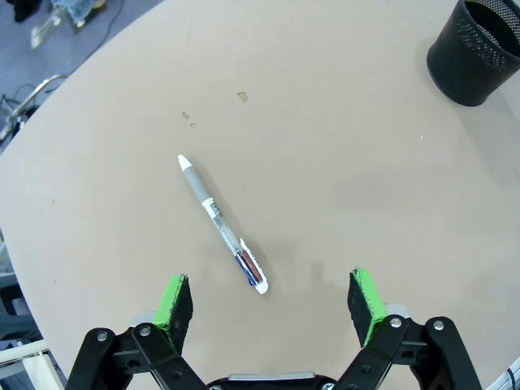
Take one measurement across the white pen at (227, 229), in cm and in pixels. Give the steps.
Real size ≈ 14.0 cm
Opposite edges: (181, 154), (265, 292)
Size in pixels = √((265 - 181)² + (292 - 154)²) = 162 px
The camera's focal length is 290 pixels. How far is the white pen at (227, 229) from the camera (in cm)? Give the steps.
Distance from the camera = focal length · real size / size in pixels = 290 · 14.0 / 162 = 25.1 cm
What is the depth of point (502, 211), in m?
0.21
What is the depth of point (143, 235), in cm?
26.1
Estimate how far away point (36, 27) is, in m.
1.50
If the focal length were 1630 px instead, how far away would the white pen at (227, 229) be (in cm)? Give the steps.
Distance from the camera = focal length · real size / size in pixels = 1630 · 14.0 / 162 = 140.9 cm
